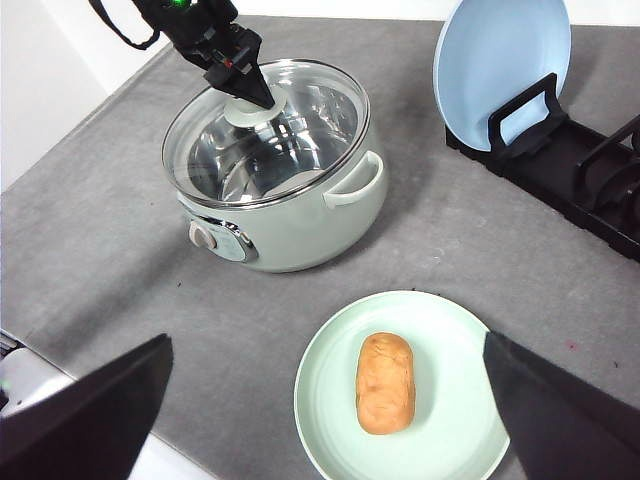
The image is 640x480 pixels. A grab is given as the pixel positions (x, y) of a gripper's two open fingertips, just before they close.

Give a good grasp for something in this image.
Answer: [[349, 385], [427, 385]]

